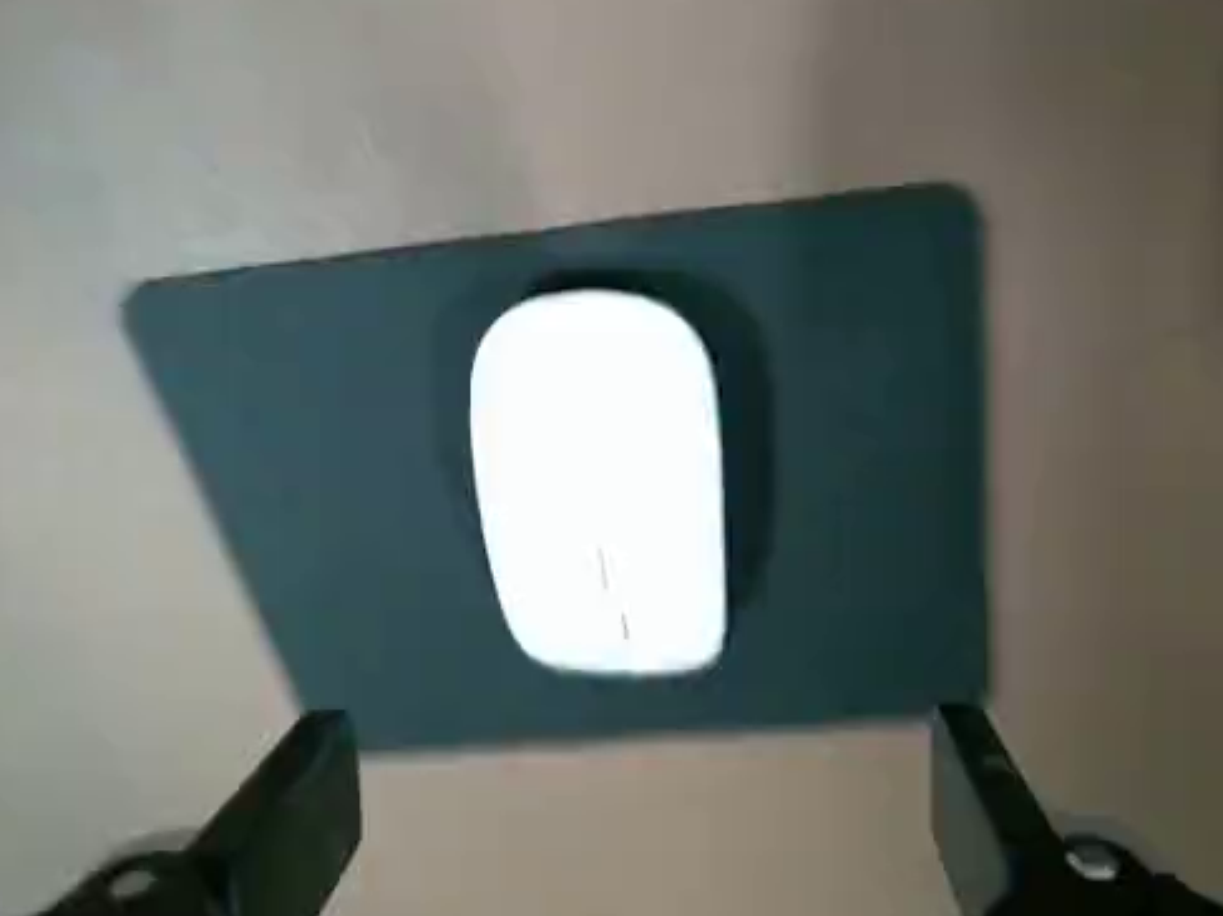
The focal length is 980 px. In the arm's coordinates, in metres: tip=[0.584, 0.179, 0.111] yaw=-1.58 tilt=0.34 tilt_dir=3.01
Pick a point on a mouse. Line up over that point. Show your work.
Mouse: pixel (602, 474)
Where the gripper would land: (686, 441)
Error right in the image ≈ -0.021 m
Error up in the image ≈ -0.010 m
Image right, in the arm's axes = (cos(yaw), sin(yaw)) = (cos(-1.58), sin(-1.58)) = (-0.009, -1.000)
Image up, in the arm's axes = (-sin(yaw), cos(yaw)) = (1.000, -0.009)
Move = error right × image right + error up × image up = -0.021 × (-0.009, -1.000) + (-0.010) × (1.000, -0.009) = (-0.010, 0.021) m
New position = tip + move = (0.584, 0.179) + (-0.010, 0.021) = (0.574, 0.200) m
Length of the move = √((-0.010)² + 0.021²) = 0.023 m
Already lined up (within 0.02 m)? 0.023 ≥ 0.02, so no
